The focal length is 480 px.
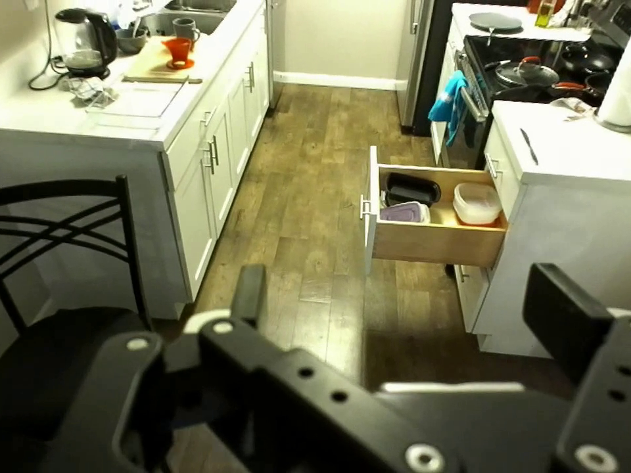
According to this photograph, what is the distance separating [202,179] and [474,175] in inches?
44.96

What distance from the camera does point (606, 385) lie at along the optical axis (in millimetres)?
90

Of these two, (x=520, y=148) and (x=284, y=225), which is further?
(x=284, y=225)

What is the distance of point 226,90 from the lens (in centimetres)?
234.5

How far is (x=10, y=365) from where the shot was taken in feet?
4.544

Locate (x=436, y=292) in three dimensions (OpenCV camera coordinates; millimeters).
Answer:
(587, 269, 2346)

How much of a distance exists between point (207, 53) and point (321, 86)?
2.284m

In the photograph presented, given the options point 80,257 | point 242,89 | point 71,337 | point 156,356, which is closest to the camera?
point 156,356

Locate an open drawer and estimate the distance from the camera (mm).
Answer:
(438, 244), 1731 mm

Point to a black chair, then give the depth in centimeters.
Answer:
(43, 191), 139.4 centimeters

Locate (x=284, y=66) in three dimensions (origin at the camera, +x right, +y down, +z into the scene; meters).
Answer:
(-0.270, -1.495, 4.241)

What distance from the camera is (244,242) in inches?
104.78

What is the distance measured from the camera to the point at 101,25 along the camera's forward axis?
1.851m

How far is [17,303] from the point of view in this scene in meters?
1.836

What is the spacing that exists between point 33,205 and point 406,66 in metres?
2.986

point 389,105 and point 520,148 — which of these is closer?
point 520,148

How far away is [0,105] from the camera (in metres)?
1.678

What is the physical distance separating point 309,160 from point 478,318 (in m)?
1.838

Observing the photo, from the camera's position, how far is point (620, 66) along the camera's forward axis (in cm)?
160.8
